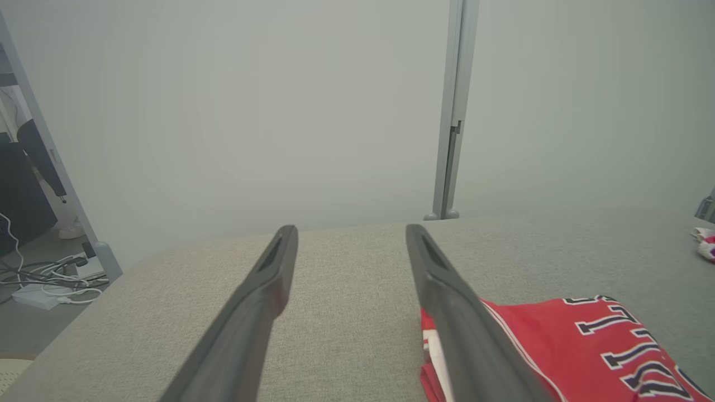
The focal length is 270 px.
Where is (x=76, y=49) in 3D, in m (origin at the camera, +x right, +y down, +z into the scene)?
(-0.607, -0.352, 0.543)

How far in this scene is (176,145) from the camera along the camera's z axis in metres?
0.656

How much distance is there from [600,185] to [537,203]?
0.215 metres

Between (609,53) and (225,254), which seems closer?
(225,254)

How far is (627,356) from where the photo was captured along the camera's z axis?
0.203m

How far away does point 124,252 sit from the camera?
2.478 ft

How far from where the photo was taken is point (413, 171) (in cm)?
75.9

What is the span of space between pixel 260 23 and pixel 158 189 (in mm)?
479

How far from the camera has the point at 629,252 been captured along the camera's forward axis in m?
0.393

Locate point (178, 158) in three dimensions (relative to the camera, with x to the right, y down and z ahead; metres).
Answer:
(-0.448, -0.137, 0.668)

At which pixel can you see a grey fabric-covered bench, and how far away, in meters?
(346, 290), 0.331 meters

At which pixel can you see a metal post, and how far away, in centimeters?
(453, 111), 71.4 centimeters

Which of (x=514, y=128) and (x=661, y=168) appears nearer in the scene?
(x=514, y=128)

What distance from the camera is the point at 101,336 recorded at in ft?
0.964

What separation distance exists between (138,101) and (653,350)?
91.7 cm

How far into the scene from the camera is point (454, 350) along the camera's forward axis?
66 mm

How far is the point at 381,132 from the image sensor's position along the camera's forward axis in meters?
0.705

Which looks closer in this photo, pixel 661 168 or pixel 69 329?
pixel 69 329

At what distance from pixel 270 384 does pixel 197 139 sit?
0.626 m
